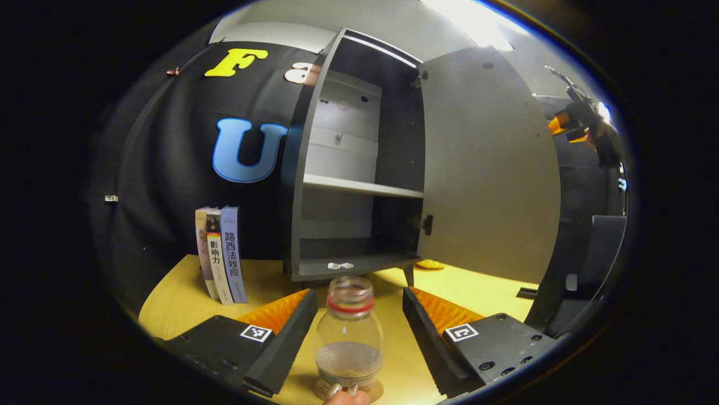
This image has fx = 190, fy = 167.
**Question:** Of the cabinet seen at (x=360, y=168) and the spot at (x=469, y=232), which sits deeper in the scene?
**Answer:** the cabinet seen at (x=360, y=168)

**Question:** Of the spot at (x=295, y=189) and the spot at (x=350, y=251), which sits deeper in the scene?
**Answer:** the spot at (x=350, y=251)

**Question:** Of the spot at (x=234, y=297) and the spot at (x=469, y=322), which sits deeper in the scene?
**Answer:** the spot at (x=234, y=297)

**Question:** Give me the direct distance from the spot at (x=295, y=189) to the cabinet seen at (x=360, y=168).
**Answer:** about 18.3 inches

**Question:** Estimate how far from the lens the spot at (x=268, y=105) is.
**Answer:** about 24.8 inches

